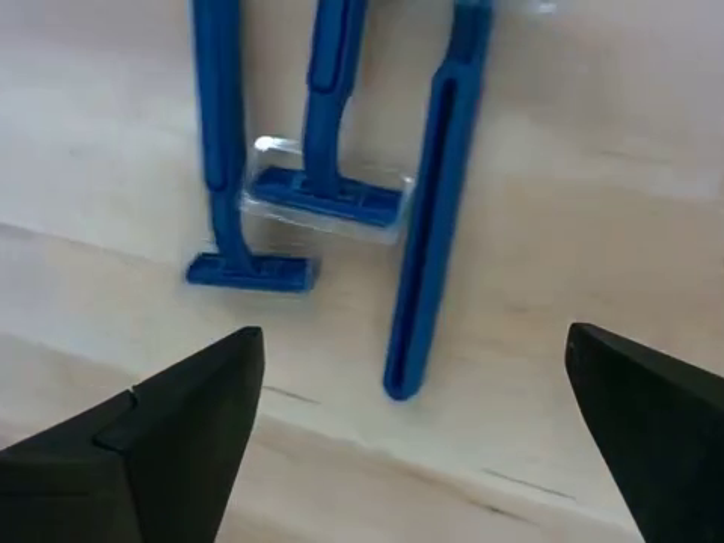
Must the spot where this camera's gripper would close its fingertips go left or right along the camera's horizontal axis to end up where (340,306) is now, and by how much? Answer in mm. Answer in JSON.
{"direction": "left", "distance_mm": 21}

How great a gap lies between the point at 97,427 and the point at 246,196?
7.9 cm

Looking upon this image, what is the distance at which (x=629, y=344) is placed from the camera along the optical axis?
91mm

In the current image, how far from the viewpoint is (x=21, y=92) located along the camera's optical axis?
0.164m

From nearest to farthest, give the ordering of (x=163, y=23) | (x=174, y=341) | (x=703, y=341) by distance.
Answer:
(x=703, y=341)
(x=163, y=23)
(x=174, y=341)

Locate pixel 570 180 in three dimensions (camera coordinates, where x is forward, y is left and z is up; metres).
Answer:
(0.111, -0.048, 0.021)

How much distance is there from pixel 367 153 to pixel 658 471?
93 millimetres

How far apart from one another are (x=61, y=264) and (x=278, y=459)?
105 mm

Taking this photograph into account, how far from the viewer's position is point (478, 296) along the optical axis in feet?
0.416

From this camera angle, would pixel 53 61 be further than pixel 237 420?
Yes

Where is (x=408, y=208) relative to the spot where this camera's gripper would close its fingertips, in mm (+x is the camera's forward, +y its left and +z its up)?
(14, 3, 34)

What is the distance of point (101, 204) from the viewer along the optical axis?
0.165m

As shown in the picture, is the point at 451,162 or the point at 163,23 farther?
the point at 163,23

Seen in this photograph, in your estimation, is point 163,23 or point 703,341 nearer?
point 703,341

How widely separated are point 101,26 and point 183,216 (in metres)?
0.059

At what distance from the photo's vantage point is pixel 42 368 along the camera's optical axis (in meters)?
0.203

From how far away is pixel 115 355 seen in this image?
184mm

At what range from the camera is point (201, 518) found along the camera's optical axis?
7.9cm

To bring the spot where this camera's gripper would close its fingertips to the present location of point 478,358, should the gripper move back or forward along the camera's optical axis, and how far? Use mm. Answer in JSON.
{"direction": "forward", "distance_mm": 23}

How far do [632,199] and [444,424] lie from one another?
0.078 m

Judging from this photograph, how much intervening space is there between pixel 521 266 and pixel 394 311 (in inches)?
1.36

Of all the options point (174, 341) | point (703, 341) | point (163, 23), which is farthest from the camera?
point (174, 341)

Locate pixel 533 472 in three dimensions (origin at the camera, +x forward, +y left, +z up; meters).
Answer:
(0.135, -0.048, -0.056)

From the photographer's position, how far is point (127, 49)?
14.5 cm

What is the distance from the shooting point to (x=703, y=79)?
0.096 metres

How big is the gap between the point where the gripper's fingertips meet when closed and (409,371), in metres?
0.025

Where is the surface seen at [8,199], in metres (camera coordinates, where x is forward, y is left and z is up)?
(0.181, 0.127, 0.026)
